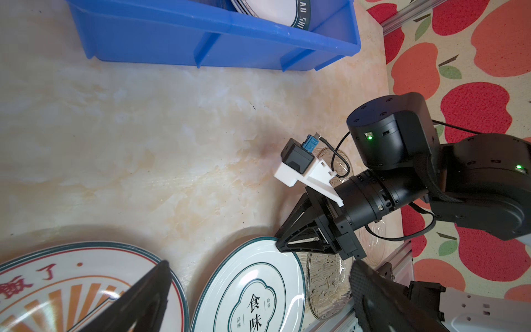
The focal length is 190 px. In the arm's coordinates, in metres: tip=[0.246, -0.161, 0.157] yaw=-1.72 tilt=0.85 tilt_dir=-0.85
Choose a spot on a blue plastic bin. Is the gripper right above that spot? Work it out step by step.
Blue plastic bin: at (181, 21)
Going straight down, the gripper lands at: (182, 226)
Error right in the picture ≈ -0.034 m
Error up in the picture ≈ 0.151 m
Picture right, in the arm's axes = (cos(yaw), sin(yaw)) = (cos(-1.72), sin(-1.72)) = (-0.149, -0.989)
Picture up, in the arm's axes = (-sin(yaw), cos(yaw)) = (0.989, -0.149)
Move = error right × picture right + error up × picture up = -0.034 × (-0.149, -0.989) + 0.151 × (0.989, -0.149) = (0.154, 0.011) m
Target = tip + move = (0.246, -0.161) + (0.154, 0.011) = (0.400, -0.150) m
Distance to move = √(0.154² + 0.011²) = 0.154 m
Lined up (within 0.02 m)? 0.154 ≥ 0.02, so no
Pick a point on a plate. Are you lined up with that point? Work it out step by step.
Plate: at (253, 298)
Going straight down, the gripper lands at: (182, 226)
Error right in the picture ≈ 0.100 m
Error up in the picture ≈ -0.101 m
Picture right, in the arm's axes = (cos(yaw), sin(yaw)) = (cos(-1.72), sin(-1.72)) = (-0.149, -0.989)
Picture up, in the arm's axes = (-sin(yaw), cos(yaw)) = (0.989, -0.149)
Move = error right × picture right + error up × picture up = 0.100 × (-0.149, -0.989) + (-0.101) × (0.989, -0.149) = (-0.115, -0.084) m
Target = tip + move = (0.246, -0.161) + (-0.115, -0.084) = (0.131, -0.245) m
Distance to move = √((-0.115)² + (-0.084)²) = 0.142 m
Lined up (within 0.02 m)? 0.142 ≥ 0.02, so no
